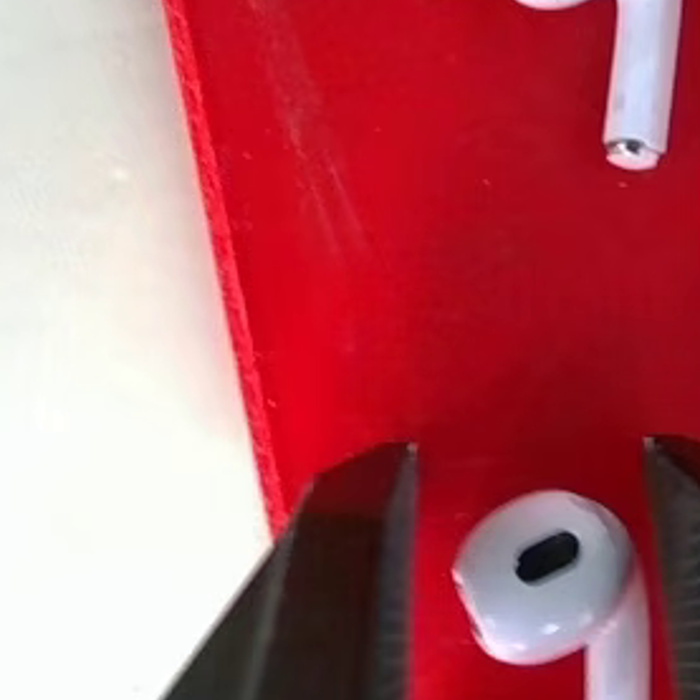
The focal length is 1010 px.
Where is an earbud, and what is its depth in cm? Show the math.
Position in the image: (549, 574)
Opposite edges: (509, 663), (646, 618)
Apparent span = √((646 - 509)² + (663 - 618)²) = 144 px
Actual span ≈ 1.4 cm
Distance from the camera = focal length × actual span / apparent span = 1010 × 1.4 / 144 = 9.8 cm
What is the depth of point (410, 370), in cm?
11.7
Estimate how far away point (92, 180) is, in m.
0.122
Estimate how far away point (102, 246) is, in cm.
12.2
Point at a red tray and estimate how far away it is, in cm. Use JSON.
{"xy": [352, 1], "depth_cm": 11.7}
